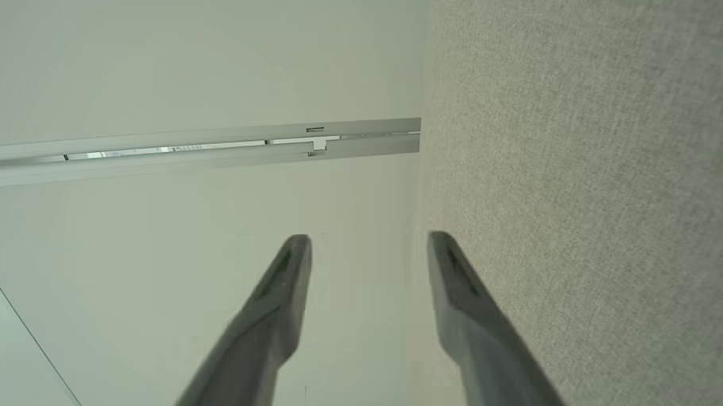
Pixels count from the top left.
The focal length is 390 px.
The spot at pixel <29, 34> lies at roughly 62.9 cm from the camera.
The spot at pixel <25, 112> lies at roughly 68.6 cm from the camera.
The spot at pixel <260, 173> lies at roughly 78.1 cm from the camera.
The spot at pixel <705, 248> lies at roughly 12.1 cm from the camera.
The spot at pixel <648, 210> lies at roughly 14.0 cm from the camera.
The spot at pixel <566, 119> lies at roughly 18.0 cm from the camera.
